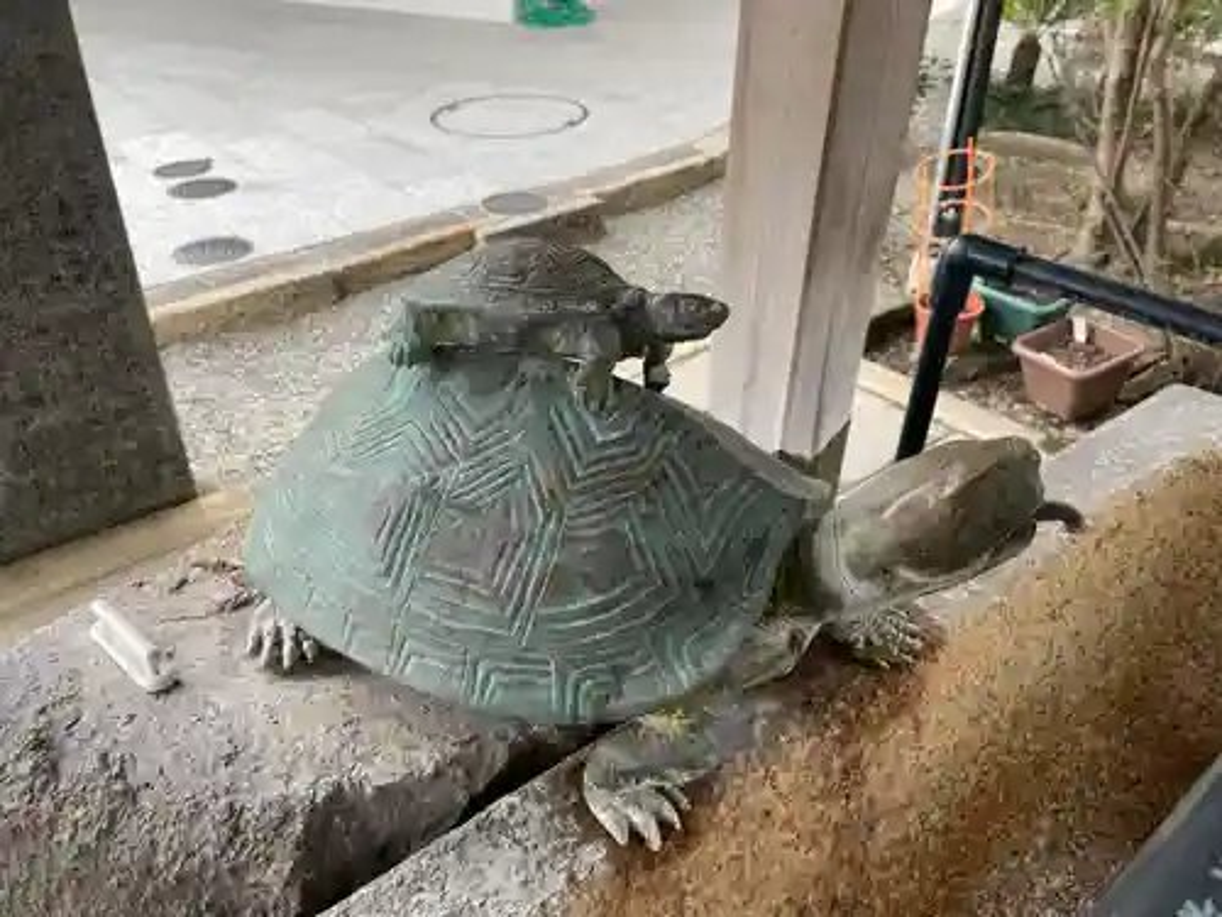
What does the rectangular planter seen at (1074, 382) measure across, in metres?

0.28 m

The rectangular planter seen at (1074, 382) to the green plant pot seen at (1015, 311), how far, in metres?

0.35 m

